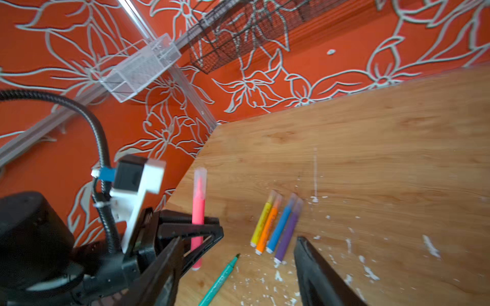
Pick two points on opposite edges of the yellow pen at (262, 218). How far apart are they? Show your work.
Physical size: about 13.5 cm
Opposite edges: (252, 246), (274, 190)
Apparent size = sqrt((274 - 252)^2 + (246 - 190)^2) = 60 px
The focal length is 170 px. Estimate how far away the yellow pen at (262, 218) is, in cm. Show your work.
Distance from the camera = focal length * physical size / apparent size = 170 * 13.5 / 60 = 38.2 cm
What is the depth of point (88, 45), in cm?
57.6
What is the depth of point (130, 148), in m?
0.65
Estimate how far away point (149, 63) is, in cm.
58.9
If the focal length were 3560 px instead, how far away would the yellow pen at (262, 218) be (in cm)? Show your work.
Distance from the camera = focal length * physical size / apparent size = 3560 * 13.5 / 60 = 801.0 cm
